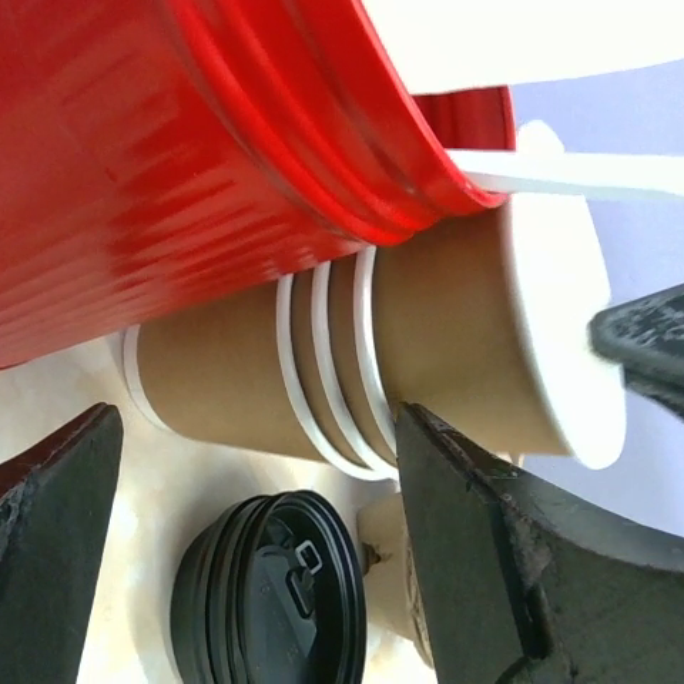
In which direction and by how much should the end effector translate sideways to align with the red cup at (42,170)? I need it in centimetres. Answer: Left: 3.6 cm
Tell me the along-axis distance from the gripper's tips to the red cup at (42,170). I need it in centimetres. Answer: 0.6 cm
